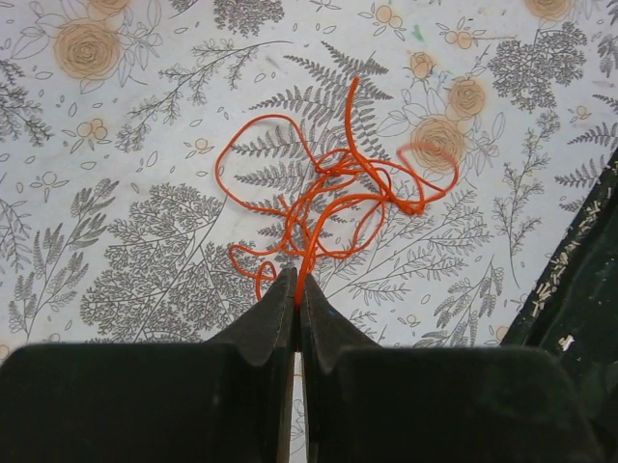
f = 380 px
> If you measured straight from pixel [121, 235] to pixel [561, 69] with a ruler, what would you get? Measure in meters.
0.330
> Estimate the camera's range to pixel [159, 269]. Measure in meters.
0.235
> What's the camera's distance to pixel [103, 271]? Measure in meters.
0.231
> What's the camera's distance to pixel [561, 69]? Measure in meters.
0.276
> What's the distance to pixel [284, 53] from the camera position? Measure in meters.
0.252
> Find the distance between pixel [159, 269] and pixel [350, 126]. Measure in meters.
0.154
> How much is the distance from pixel [210, 52] to pixel [103, 271]? Measure in meters.
0.156
